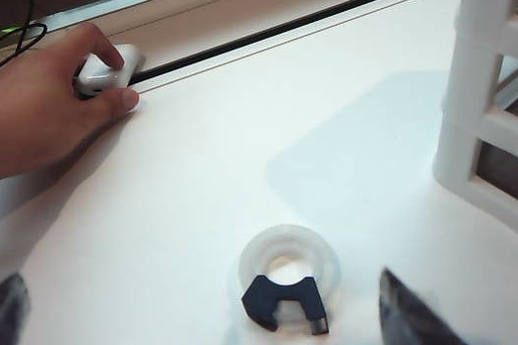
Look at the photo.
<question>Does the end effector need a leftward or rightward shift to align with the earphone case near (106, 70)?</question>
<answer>left</answer>
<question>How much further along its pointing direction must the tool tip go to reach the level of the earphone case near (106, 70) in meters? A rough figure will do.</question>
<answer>0.26 m</answer>
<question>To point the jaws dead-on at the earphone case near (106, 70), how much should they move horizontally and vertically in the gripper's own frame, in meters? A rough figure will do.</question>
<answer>left: 0.10 m, down: 0.07 m</answer>
